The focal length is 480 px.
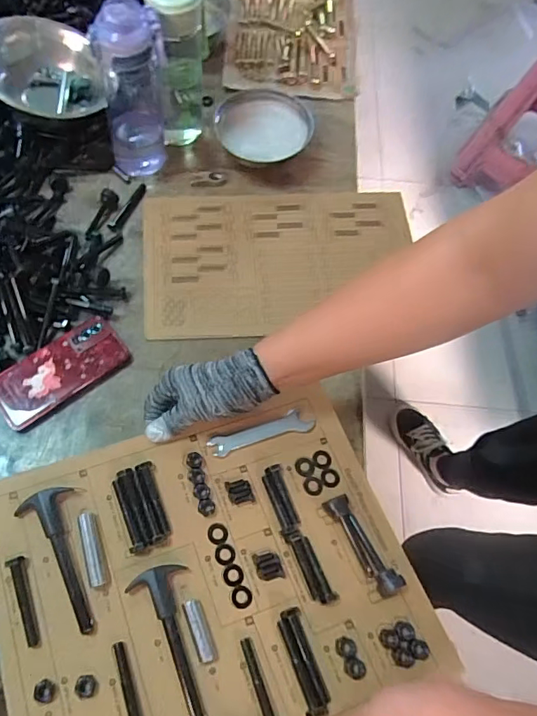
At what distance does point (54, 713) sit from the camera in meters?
0.375

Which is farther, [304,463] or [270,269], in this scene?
[270,269]

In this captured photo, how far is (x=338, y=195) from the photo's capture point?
0.759 m

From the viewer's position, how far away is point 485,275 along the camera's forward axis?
0.390m

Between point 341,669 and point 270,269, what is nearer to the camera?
point 341,669

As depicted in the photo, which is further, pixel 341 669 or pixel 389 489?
pixel 389 489

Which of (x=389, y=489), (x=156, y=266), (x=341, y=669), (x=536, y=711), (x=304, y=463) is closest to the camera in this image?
(x=536, y=711)

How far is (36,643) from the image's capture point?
39.0cm

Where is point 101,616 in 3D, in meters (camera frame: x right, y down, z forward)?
(-0.154, 0.239, 0.412)

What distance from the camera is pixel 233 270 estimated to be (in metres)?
0.672

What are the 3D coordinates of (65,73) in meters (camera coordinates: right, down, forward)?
(-0.322, -0.443, 0.736)

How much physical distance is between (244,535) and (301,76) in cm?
76.5

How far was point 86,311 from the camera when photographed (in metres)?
0.608

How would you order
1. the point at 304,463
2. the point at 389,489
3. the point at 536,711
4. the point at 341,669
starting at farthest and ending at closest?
the point at 389,489 → the point at 304,463 → the point at 341,669 → the point at 536,711

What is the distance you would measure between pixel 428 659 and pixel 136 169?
0.713m

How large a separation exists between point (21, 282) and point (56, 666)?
1.442 ft

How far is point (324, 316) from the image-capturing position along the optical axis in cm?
44.4

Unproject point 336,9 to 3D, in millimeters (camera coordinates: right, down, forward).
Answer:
(117, -647, 955)

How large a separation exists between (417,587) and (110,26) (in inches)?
26.64

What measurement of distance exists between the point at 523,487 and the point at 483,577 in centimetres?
26.0

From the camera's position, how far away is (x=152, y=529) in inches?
17.47

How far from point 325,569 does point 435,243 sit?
31.6cm

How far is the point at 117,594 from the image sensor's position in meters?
0.423
